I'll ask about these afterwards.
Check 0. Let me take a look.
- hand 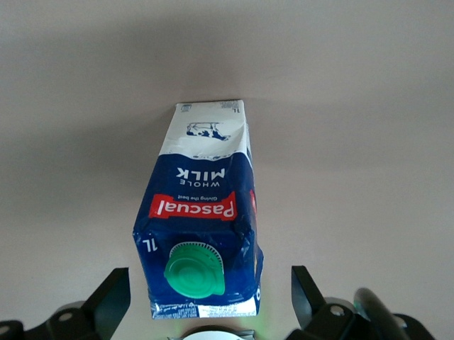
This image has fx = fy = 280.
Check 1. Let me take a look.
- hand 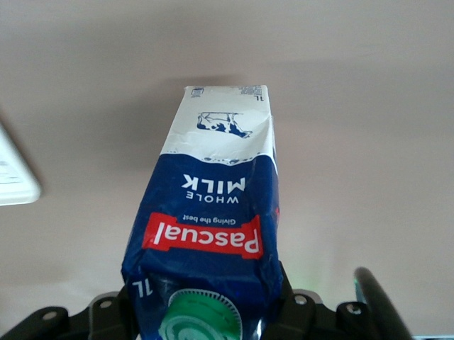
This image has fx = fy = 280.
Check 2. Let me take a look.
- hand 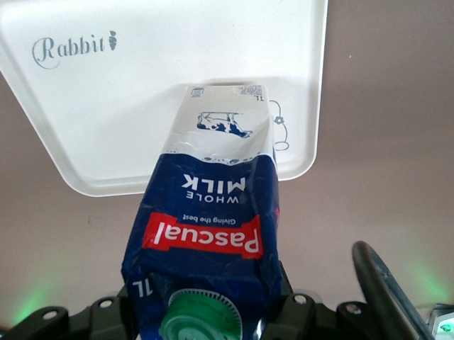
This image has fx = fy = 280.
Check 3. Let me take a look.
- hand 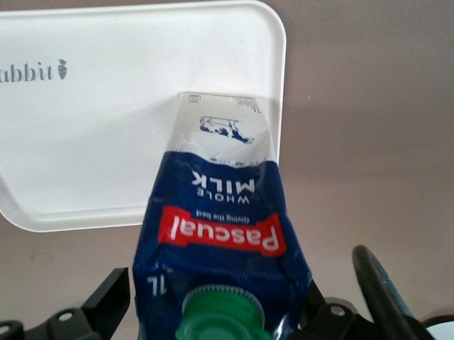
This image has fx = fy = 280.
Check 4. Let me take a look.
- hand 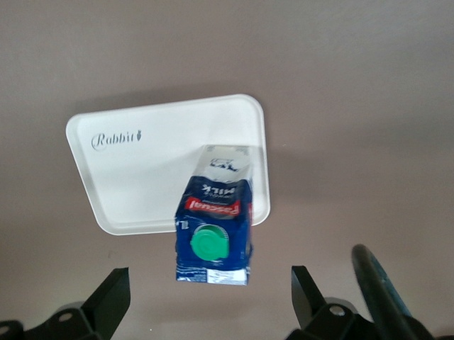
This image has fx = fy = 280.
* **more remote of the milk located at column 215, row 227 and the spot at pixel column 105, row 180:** spot at pixel column 105, row 180
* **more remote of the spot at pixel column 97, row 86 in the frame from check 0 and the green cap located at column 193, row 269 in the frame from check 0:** spot at pixel column 97, row 86 in the frame from check 0
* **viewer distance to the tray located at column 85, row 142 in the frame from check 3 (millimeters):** 276
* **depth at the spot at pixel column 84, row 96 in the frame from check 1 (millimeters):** 368
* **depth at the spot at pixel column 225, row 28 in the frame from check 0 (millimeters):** 269
